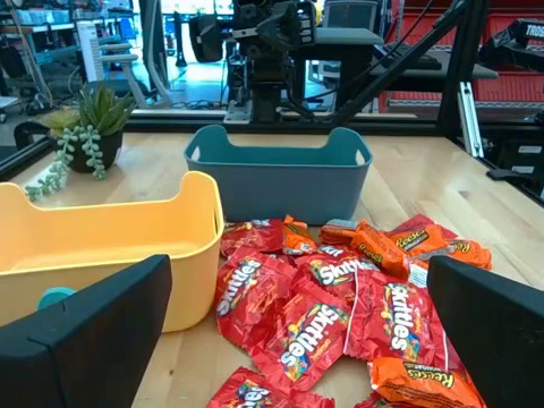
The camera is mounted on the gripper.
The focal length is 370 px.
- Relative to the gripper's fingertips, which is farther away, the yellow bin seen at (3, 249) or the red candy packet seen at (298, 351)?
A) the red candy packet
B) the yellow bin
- B
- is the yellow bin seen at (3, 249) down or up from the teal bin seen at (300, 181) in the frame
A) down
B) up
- A
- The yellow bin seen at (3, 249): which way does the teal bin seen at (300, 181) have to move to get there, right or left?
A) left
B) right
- A
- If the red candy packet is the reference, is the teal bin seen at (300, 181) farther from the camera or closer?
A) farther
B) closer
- A
